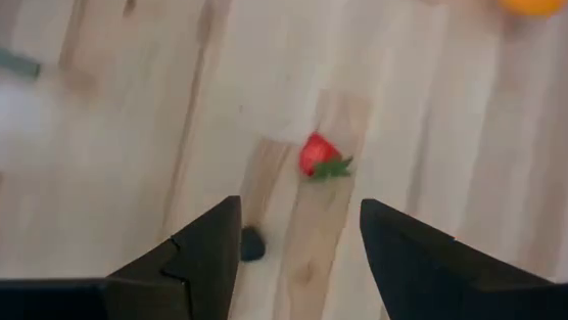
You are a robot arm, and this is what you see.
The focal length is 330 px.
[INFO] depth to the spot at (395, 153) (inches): 10.6
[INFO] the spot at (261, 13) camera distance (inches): 10.5
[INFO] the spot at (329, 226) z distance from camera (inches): 10.5
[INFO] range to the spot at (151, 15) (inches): 10.4
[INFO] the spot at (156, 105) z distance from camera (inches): 10.4
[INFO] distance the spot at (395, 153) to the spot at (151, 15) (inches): 9.0
